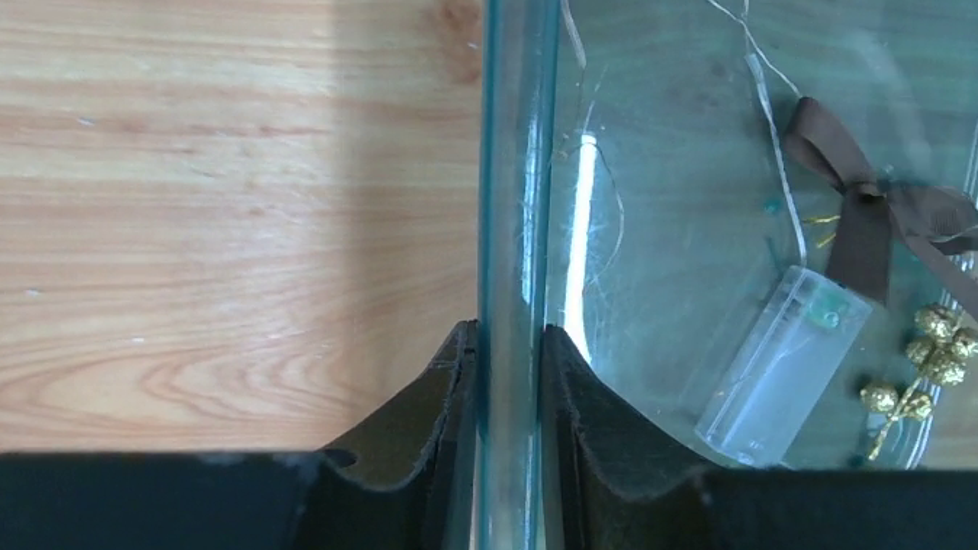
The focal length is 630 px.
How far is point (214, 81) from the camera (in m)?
0.186
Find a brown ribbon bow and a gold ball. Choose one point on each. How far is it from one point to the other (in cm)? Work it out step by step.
Brown ribbon bow: pixel (926, 215), depth: about 24.9 cm
Gold ball: pixel (878, 393), depth: about 26.9 cm
Gap in the image plane: about 7.6 cm
Depth gap = 26.9 - 24.9 = 2.0 cm
Straight-line distance = sqrt(gap in the image plane^2 + depth gap^2) = sqrt(7.6^2 + 2.0^2) = 7.9 cm
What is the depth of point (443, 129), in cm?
20.5
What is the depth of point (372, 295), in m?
0.213
